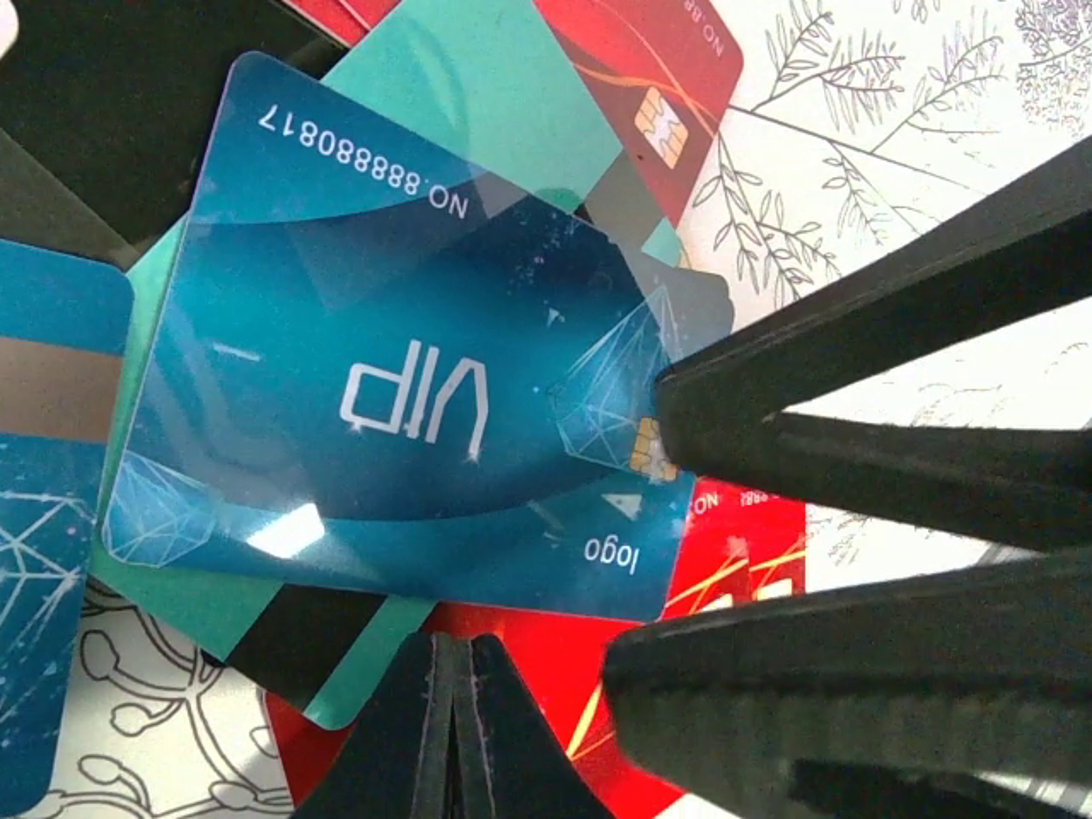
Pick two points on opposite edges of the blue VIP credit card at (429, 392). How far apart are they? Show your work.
Physical span: about 5.4 cm
Edges: (377, 590), (487, 175)
Span in pixels = sqrt((487 - 377)^2 + (590 - 175)^2) = 429 px
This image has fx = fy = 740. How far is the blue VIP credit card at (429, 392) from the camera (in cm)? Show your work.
Distance = focal length * physical span / span in pixels = 740 * 5.4 / 429 = 9.3 cm
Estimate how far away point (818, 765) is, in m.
0.064
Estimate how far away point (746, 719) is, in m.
0.061
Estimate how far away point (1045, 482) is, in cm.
9.4
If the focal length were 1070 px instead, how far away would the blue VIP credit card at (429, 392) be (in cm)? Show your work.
Distance = focal length * physical span / span in pixels = 1070 * 5.4 / 429 = 13.5 cm
